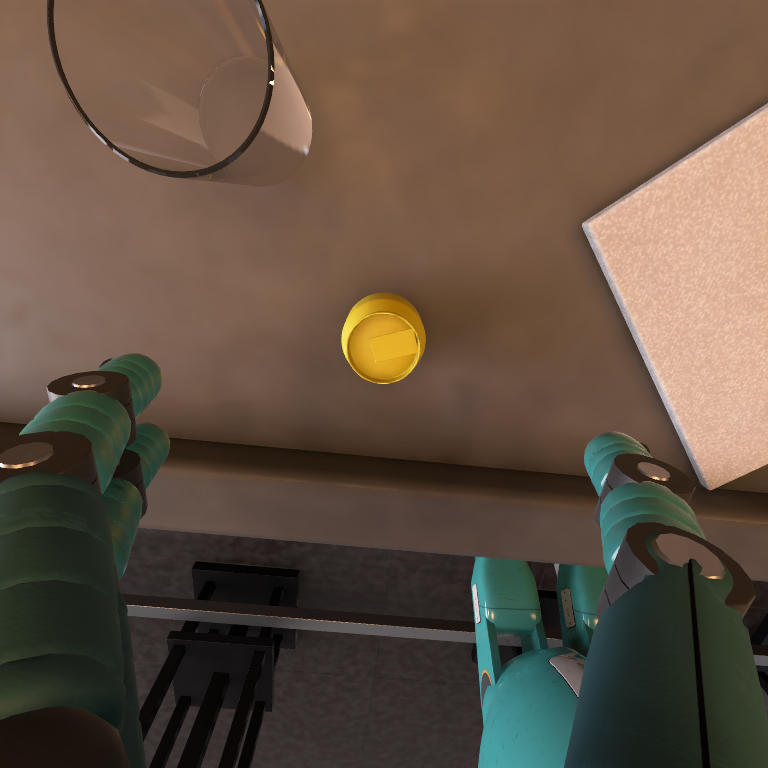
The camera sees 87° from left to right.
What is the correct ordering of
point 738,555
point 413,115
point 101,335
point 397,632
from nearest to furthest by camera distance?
point 413,115
point 101,335
point 738,555
point 397,632

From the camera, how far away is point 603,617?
0.068 metres

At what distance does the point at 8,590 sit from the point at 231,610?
1515 mm

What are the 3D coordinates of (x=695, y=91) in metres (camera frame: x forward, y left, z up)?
(0.212, -0.164, 0.154)

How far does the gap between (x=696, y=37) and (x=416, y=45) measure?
0.465 ft

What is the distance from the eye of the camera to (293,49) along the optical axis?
207mm

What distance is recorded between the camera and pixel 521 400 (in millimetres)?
279

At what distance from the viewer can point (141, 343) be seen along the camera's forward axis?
0.870 feet

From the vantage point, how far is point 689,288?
0.787 feet

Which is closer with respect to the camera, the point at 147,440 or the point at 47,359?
the point at 147,440

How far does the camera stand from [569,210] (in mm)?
234

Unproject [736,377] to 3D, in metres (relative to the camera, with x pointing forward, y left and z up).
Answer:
(0.261, -0.229, 0.004)

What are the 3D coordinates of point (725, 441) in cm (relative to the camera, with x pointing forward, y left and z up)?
(27.8, -23.6, -4.0)

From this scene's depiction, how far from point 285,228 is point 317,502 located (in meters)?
0.175

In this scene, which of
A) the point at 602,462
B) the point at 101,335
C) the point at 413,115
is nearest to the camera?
the point at 602,462

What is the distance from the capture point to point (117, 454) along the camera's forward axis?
8.5cm

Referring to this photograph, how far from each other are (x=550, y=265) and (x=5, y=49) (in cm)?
31.6

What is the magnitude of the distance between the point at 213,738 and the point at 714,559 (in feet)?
8.884

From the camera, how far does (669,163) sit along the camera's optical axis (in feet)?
0.737

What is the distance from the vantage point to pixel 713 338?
25.1cm

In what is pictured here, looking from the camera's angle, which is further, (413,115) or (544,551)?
(544,551)

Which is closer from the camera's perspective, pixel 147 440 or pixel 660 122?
pixel 147 440

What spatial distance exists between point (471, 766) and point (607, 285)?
8.901 feet
